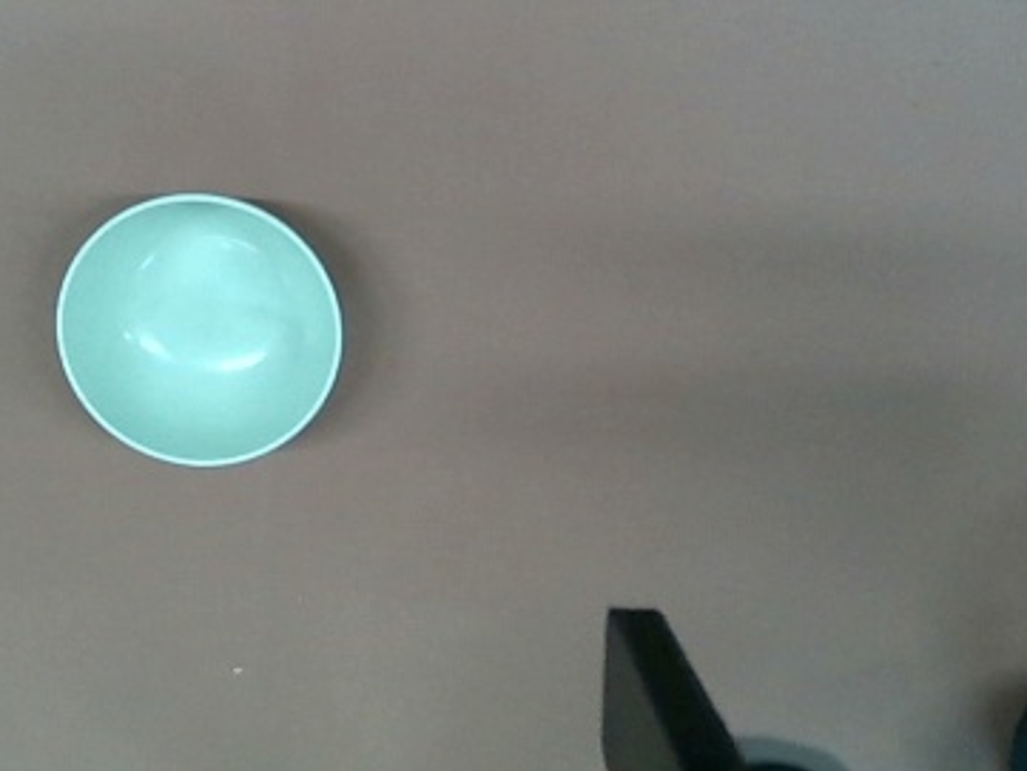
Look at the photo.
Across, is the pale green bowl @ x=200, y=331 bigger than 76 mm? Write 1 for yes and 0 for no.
1

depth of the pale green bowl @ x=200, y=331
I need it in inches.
22.6

